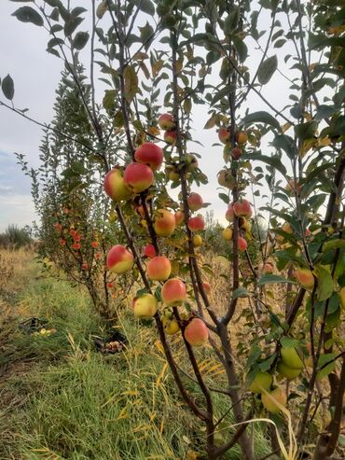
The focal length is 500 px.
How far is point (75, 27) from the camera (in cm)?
135.0
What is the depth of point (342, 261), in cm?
98.4
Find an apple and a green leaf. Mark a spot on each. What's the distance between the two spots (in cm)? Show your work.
Apple: pixel (117, 186), depth: about 119.4 cm
Green leaf: pixel (261, 119), depth: about 93.4 cm
Gap across the image: about 31.9 cm
Depth gap = 119.4 - 93.4 = 26.0 cm
Distance = sqrt(gap across the image^2 + depth gap^2) = sqrt(31.9^2 + 26.0^2) = 41.2 cm
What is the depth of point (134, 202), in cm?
126.7
